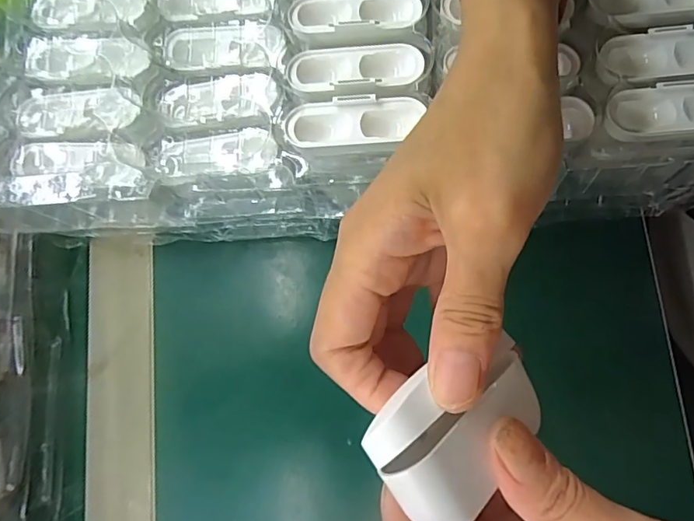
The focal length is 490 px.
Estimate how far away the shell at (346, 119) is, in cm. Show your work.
Opposite edges: (284, 127), (421, 117)
True size: about 6.5 cm
Apparent size = sqrt((421 - 284)^2 + (127 - 117)^2) = 137 px
Distance from the camera = focal length * true size / apparent size = 490 * 6.5 / 137 = 23.2 cm
